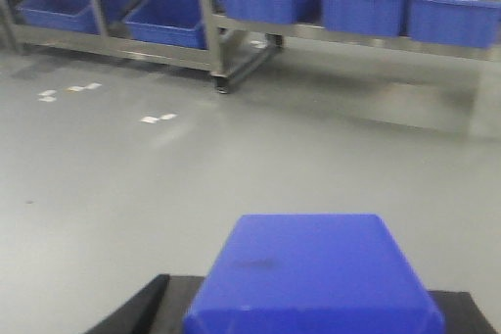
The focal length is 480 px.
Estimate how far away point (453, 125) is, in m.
2.171
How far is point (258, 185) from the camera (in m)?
1.847
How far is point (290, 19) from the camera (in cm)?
205.9
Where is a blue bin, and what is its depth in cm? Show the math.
Position in the image: (466, 23)
Endpoints: (408, 23), (498, 23)
Size in pixels = 498 - 408 = 90 px
Physical size ≈ 32.5 cm
Depth = focal length * physical size / size in pixels = 480 * 32.5 / 90 = 173.3 cm
